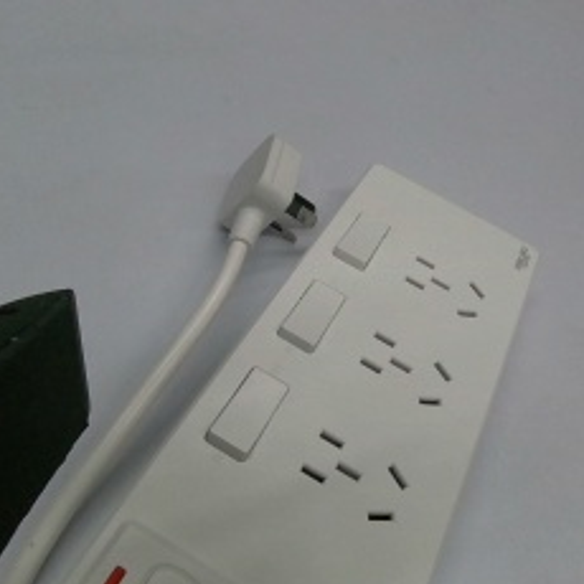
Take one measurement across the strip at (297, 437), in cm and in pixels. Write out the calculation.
Actual size ≈ 8.4 cm
Edge pixels: (216, 374), (438, 548)
Apparent size = √((438 − 216)² + (548 − 374)²) = 282 px
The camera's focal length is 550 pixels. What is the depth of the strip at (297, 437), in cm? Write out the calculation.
Distance = focal length × actual size / apparent size = 550 × 8.4 / 282 = 16.4 cm
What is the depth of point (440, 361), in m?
0.195
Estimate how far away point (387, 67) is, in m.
0.330
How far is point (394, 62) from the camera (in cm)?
33.5
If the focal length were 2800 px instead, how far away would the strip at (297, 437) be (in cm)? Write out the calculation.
Distance = focal length × actual size / apparent size = 2800 × 8.4 / 282 = 83.4 cm
